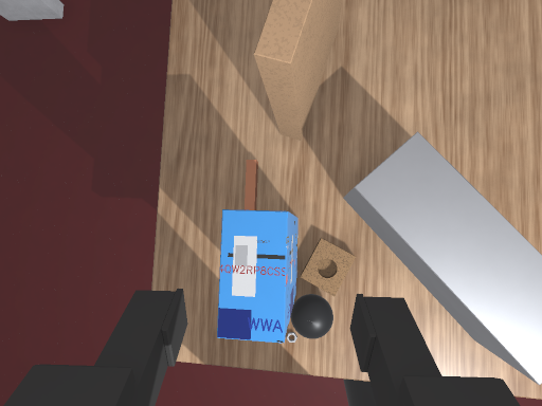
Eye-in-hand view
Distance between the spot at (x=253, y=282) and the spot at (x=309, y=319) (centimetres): 17.0 cm
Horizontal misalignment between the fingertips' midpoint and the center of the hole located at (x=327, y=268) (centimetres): 4.5 cm
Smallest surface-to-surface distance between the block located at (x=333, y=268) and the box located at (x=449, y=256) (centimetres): 4.3 cm
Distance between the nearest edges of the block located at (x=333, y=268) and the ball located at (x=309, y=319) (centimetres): 0.8 cm
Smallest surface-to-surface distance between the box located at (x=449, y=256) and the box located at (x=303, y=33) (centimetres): 10.4 cm
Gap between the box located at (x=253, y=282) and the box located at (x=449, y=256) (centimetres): 7.1 cm
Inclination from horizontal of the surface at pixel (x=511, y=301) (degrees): 0 deg
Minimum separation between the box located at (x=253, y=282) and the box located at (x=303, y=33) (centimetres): 11.5 cm
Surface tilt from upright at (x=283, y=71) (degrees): 0 deg
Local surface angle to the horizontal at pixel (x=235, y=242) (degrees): 0 deg
